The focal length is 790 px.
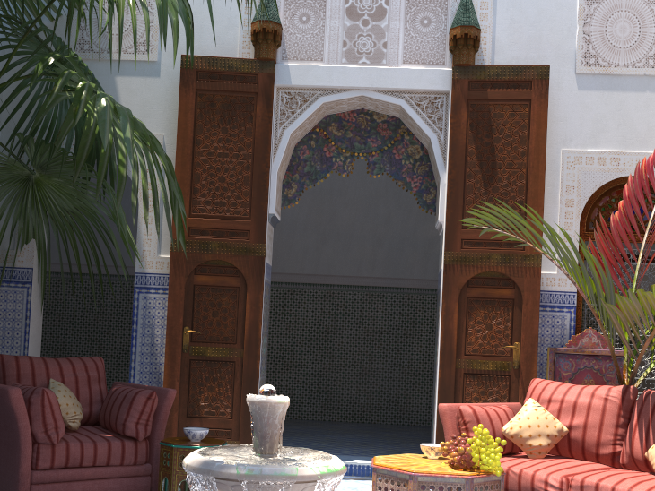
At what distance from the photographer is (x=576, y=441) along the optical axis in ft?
11.3

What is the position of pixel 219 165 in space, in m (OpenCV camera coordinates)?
(-0.66, -0.48, 4.88)

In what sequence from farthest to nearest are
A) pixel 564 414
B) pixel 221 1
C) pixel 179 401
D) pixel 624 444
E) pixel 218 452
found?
pixel 221 1 → pixel 179 401 → pixel 564 414 → pixel 624 444 → pixel 218 452

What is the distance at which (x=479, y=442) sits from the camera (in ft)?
9.85

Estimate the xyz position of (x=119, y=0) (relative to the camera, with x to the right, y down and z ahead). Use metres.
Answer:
(-0.91, -1.07, 3.61)

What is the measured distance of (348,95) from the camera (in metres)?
5.00

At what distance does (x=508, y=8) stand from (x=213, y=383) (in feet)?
9.60

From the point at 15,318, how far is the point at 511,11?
362cm

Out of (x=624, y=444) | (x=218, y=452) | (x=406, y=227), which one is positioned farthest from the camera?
(x=406, y=227)

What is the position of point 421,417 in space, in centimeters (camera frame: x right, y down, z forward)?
(90, 164, 738)

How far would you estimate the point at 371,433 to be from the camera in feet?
21.3

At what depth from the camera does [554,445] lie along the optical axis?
352 centimetres

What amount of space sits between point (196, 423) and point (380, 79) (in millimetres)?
2388

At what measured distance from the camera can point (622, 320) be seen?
3.47m

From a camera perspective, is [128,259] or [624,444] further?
[128,259]

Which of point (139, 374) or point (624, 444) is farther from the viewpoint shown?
point (139, 374)

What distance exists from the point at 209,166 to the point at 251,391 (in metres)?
1.40

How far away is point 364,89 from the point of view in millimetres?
4993

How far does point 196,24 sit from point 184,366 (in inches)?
84.2

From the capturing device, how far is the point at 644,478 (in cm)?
297

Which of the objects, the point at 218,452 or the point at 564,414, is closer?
the point at 218,452

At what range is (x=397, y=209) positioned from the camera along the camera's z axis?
7.67m

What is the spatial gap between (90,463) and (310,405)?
417 cm
